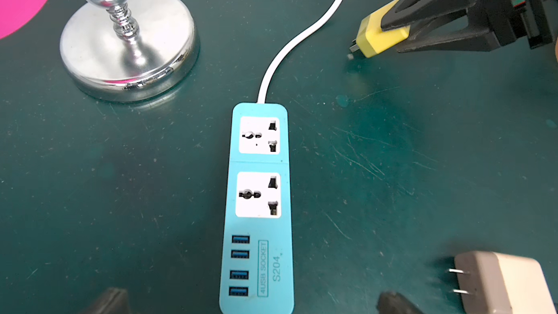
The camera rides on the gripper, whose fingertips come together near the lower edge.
Which way is the light-blue power strip from the fingertips, left or right, and how far, in mm? A rough figure will do.
2 millimetres to the right.
For this image, determine the depth of the light-blue power strip. Use mm. A rough figure will do.
198 millimetres.
